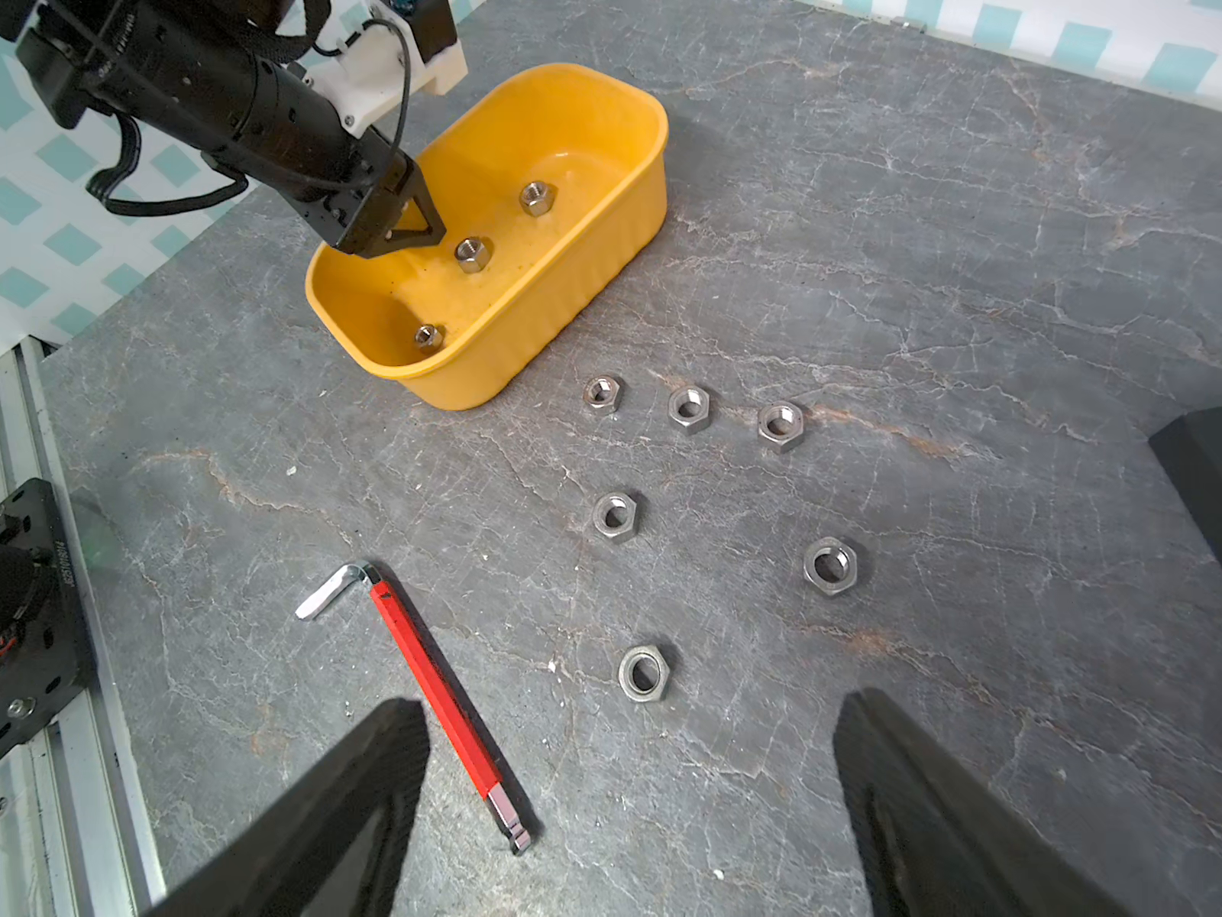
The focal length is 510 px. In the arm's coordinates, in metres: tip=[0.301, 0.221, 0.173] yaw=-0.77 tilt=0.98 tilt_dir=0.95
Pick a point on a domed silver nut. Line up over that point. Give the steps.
Domed silver nut: at (832, 568)
Spot straight below the gripper: (709, 745)
Offset right in the picture ≈ 0.066 m
Offset up in the picture ≈ 0.074 m
Picture right, in the arm's axes = (cos(yaw), sin(yaw)) = (cos(-0.77), sin(-0.77)) = (0.718, -0.696)
Picture up, in the arm's axes = (-sin(yaw), cos(yaw)) = (0.696, 0.718)
Move = offset right × picture right + offset up × picture up = 0.066 × (0.718, -0.696) + 0.074 × (0.696, 0.718) = (0.099, 0.007) m
Target = tip + move = (0.301, 0.221) + (0.099, 0.007) = (0.400, 0.228) m
Length of the move = √(0.099² + 0.007²) = 0.099 m
Lined up to begin with (within 0.02 m)? 0.099 ≥ 0.02, so no
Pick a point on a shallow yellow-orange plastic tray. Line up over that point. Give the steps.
Shallow yellow-orange plastic tray: at (567, 128)
Spot straight below the gripper: (709, 745)
Offset right in the picture ≈ -0.085 m
Offset up in the picture ≈ 0.409 m
Picture right, in the arm's axes = (cos(yaw), sin(yaw)) = (cos(-0.77), sin(-0.77)) = (0.718, -0.696)
Picture up, in the arm's axes = (-sin(yaw), cos(yaw)) = (0.696, 0.718)
Move = offset right × picture right + offset up × picture up = -0.085 × (0.718, -0.696) + 0.409 × (0.696, 0.718) = (0.224, 0.353) m
Target = tip + move = (0.301, 0.221) + (0.224, 0.353) = (0.525, 0.574) m
Length of the move = √(0.224² + 0.353²) = 0.418 m
Lined up to begin with (within 0.02 m)? 0.418 ≥ 0.02, so no
